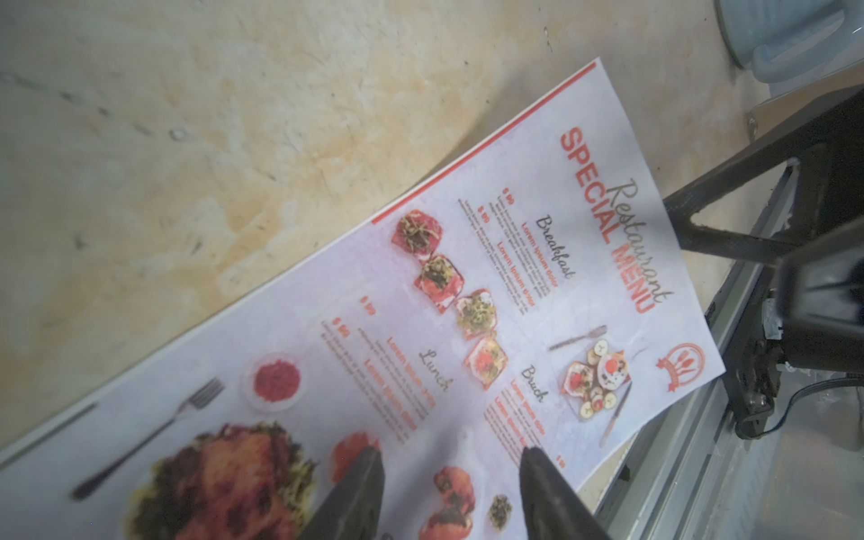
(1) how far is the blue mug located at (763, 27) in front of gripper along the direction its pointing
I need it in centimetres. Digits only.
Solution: 27.2
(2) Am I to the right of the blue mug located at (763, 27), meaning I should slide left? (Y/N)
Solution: N
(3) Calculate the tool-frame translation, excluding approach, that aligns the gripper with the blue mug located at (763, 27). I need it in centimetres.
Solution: right 28.4, up 16.0
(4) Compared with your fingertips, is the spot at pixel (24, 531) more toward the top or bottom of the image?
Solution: bottom
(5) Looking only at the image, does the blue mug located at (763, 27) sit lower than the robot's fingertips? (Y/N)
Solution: N
